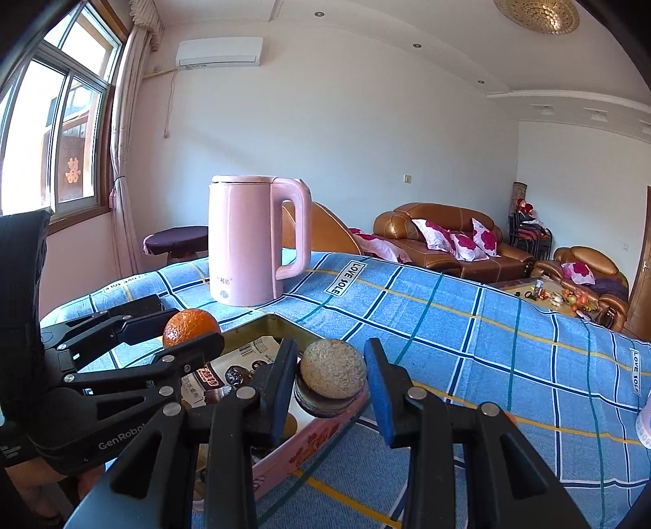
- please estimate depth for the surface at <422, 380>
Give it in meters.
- The distance from the camera to the surface at <422, 380> is 0.257 m.
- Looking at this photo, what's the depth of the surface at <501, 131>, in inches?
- In camera coordinates, the surface at <501, 131> has a depth of 108.7 in.
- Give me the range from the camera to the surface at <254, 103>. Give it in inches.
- The surface at <254, 103> lies at roughly 70.3 in from the camera.
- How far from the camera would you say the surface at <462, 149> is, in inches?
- Seen from the camera, the surface at <462, 149> lies at a depth of 104.6 in.
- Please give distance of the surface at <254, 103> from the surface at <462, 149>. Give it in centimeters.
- As the crow flies, the surface at <254, 103> to the surface at <462, 149> is 261.2 cm.
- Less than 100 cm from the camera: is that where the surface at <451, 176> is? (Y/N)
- N
